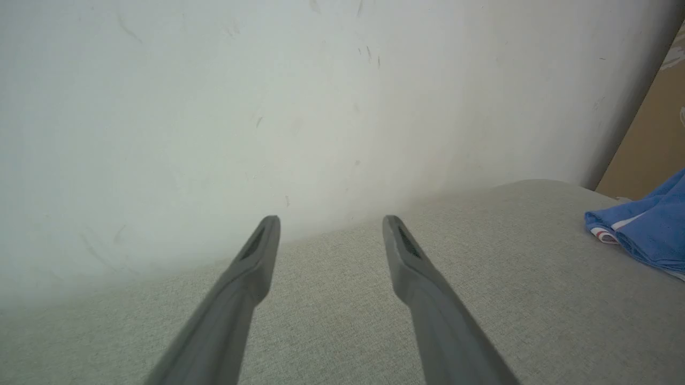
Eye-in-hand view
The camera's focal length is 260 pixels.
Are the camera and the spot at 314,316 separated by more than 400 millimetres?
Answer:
No
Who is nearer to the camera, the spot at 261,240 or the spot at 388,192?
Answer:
The spot at 261,240
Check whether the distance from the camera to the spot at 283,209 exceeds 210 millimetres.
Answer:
Yes
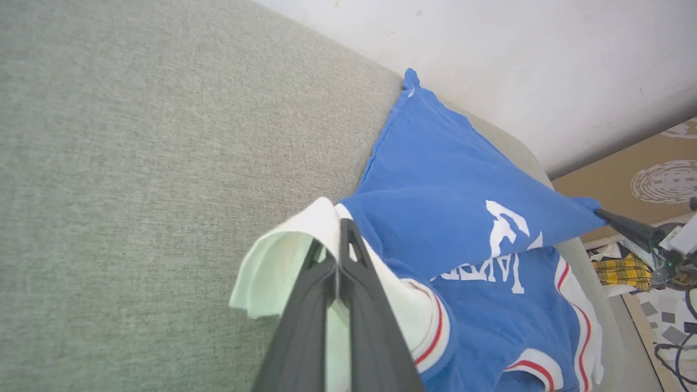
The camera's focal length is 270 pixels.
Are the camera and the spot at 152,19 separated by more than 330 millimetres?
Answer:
No
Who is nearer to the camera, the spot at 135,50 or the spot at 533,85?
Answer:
The spot at 135,50
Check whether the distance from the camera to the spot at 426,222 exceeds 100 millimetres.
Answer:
Yes
